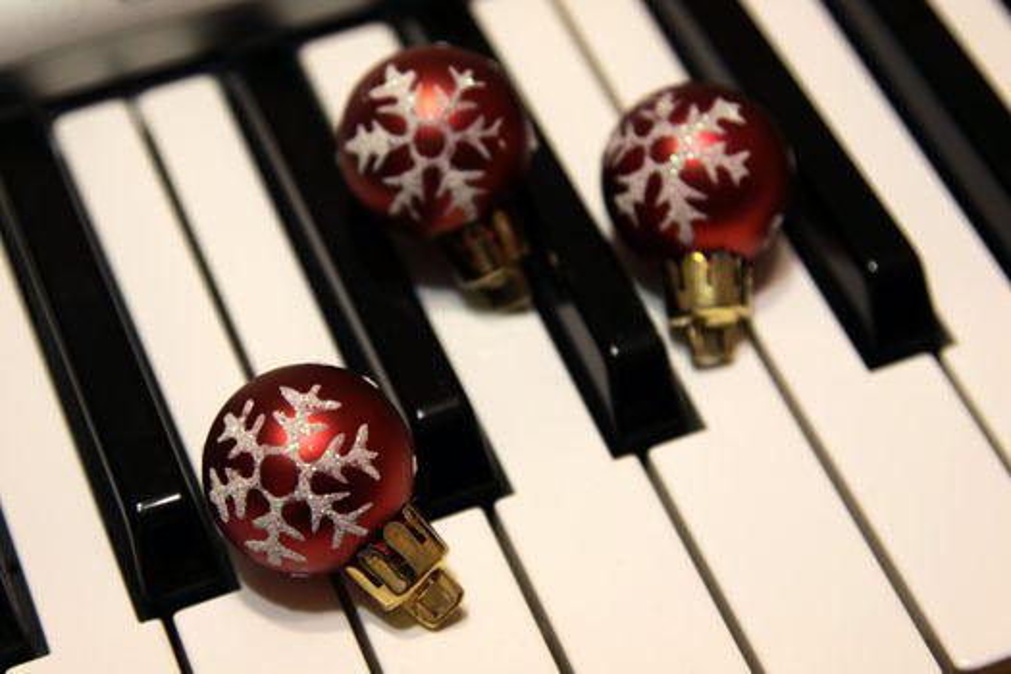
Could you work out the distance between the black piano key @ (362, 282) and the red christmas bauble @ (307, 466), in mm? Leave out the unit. 44
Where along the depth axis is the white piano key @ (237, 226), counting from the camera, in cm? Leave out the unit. 37
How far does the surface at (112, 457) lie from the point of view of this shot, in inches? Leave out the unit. 13
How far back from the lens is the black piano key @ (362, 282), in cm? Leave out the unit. 36
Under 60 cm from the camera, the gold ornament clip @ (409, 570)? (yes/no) yes
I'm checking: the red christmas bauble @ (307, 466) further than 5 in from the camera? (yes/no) yes
